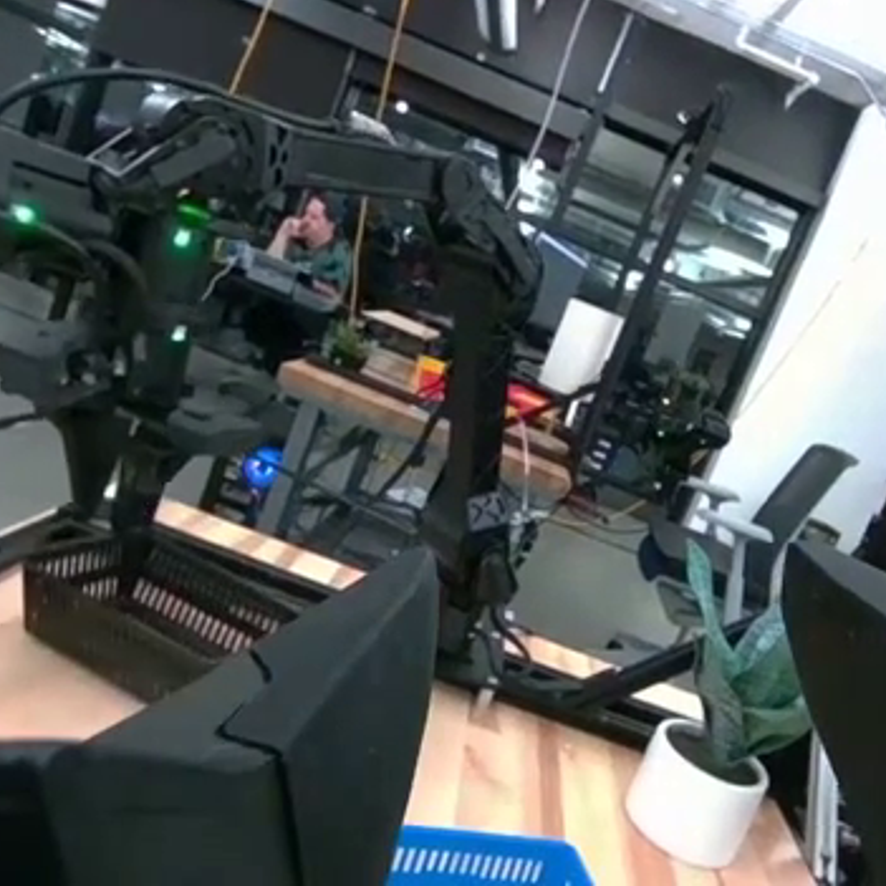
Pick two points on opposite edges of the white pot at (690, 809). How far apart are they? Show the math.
True span ≈ 10.1 cm
Edge pixels: (640, 768), (751, 823)
Span in pixels = √((751 − 640)² + (823 − 768)²) = 124 px
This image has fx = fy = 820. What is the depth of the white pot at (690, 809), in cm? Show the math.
Distance = focal length × true span / span in pixels = 820 × 10.1 / 124 = 66.8 cm
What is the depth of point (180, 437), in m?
0.49
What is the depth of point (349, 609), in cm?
8.4
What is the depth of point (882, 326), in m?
4.51
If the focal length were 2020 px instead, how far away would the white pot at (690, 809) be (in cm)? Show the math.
Distance = focal length × true span / span in pixels = 2020 × 10.1 / 124 = 164.5 cm
